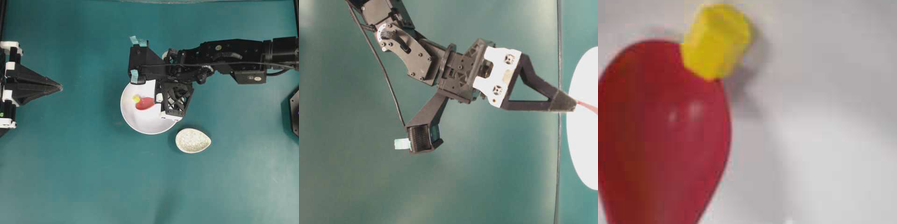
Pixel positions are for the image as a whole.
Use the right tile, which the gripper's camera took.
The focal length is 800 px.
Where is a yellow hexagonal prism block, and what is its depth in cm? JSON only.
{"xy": [715, 41], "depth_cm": 19.8}
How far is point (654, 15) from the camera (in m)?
0.225
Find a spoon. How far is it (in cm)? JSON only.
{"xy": [659, 159], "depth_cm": 18.6}
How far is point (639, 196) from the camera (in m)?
0.181
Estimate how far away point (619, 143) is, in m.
0.186
